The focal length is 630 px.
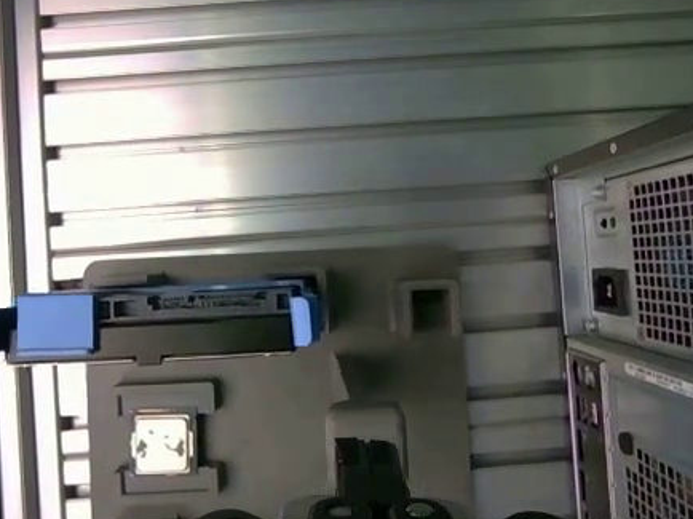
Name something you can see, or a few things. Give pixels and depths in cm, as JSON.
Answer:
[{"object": "ribbed counter", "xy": [376, 77], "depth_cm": 37.7}, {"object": "grey holder", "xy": [406, 377], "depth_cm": 37.3}, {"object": "disk", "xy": [149, 320], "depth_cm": 21.7}]

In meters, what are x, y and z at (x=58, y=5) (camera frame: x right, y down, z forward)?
(-0.174, -0.153, 0.366)

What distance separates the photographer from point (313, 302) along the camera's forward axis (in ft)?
0.706

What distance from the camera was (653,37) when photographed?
386 millimetres

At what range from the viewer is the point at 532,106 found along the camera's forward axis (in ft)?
1.253

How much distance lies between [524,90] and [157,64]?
0.730 ft

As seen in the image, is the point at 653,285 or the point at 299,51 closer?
the point at 653,285

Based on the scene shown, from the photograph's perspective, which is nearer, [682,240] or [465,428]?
[682,240]

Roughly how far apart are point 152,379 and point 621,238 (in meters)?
0.266

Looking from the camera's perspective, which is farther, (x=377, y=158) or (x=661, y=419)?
(x=377, y=158)

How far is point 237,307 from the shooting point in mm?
219

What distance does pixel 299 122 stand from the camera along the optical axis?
1.229 feet

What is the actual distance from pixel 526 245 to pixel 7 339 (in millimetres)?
282

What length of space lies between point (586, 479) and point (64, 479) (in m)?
0.298

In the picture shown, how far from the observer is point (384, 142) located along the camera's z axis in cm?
37.7

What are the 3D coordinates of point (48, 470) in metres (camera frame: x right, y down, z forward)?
(-0.174, 0.123, 0.367)

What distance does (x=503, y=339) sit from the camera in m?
0.380

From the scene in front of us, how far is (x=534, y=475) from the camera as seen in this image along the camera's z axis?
38.2 centimetres
